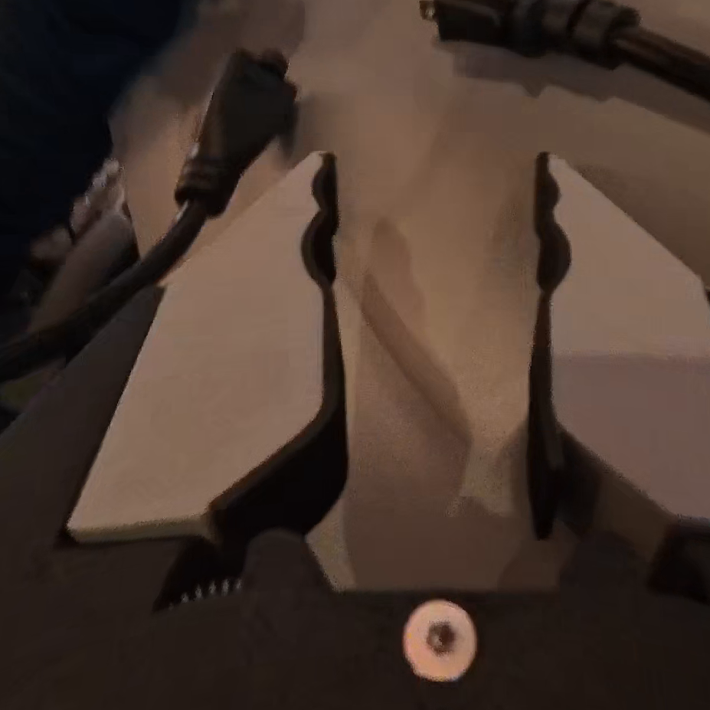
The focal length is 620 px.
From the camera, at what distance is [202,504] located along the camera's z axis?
0.233 ft

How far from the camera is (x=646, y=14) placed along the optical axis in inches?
5.11

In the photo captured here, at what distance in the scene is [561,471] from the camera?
7.3 centimetres

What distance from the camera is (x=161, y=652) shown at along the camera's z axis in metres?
0.06

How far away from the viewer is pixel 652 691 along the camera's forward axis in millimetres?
51

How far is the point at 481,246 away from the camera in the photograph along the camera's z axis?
161mm

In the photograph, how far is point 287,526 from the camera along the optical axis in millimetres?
79

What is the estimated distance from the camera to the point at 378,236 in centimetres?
19.0
